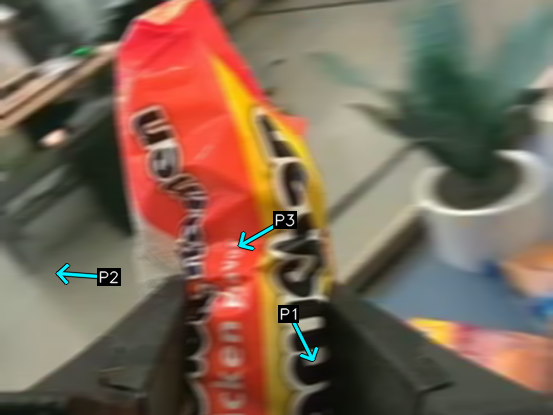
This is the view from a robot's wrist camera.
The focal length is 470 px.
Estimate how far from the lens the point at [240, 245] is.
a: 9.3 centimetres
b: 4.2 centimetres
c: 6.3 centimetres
a: 9.3 centimetres
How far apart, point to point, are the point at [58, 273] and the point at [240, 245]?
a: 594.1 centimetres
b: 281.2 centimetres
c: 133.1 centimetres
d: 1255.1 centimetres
b: 281.2 centimetres
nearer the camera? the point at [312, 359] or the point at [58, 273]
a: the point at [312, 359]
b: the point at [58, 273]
a: the point at [312, 359]
